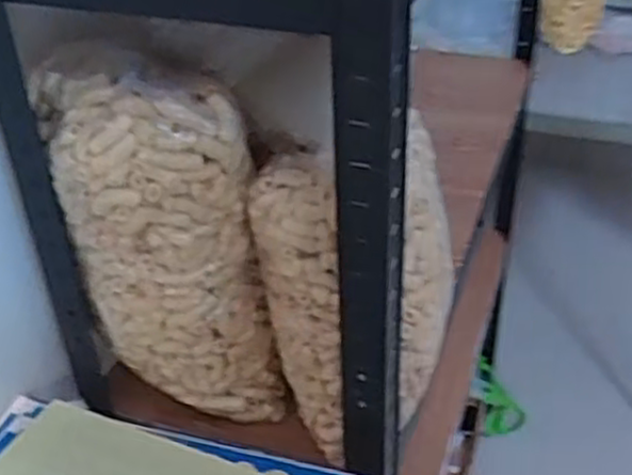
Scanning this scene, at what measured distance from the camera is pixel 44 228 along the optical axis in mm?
659

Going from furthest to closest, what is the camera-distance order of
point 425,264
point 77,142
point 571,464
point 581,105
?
1. point 571,464
2. point 581,105
3. point 425,264
4. point 77,142

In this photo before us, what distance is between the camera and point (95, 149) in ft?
1.887

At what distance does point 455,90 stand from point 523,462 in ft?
2.783

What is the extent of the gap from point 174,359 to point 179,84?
0.769ft

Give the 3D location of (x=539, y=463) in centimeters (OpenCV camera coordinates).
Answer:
(47.5, 48.0, 173.0)

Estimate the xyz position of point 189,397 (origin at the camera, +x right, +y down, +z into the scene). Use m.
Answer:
(-0.113, 0.142, 0.734)

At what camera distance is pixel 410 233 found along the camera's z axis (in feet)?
2.145

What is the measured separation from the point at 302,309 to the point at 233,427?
16.5cm

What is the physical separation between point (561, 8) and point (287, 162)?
117.6 cm

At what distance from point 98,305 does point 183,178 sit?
0.515 feet

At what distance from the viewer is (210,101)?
2.003ft

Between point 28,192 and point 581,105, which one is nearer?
point 28,192

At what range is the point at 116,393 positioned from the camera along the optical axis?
769mm

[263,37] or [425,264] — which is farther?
[425,264]

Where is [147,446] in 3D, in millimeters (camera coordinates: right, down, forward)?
(-143, 177, 701)

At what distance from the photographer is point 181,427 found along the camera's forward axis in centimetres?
74.9

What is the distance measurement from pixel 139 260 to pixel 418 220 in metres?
0.224

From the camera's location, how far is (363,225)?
0.548 metres

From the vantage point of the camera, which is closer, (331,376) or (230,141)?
(230,141)

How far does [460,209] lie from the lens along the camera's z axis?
101.6 centimetres

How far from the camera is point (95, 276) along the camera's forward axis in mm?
672

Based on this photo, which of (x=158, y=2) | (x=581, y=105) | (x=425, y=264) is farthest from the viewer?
(x=581, y=105)
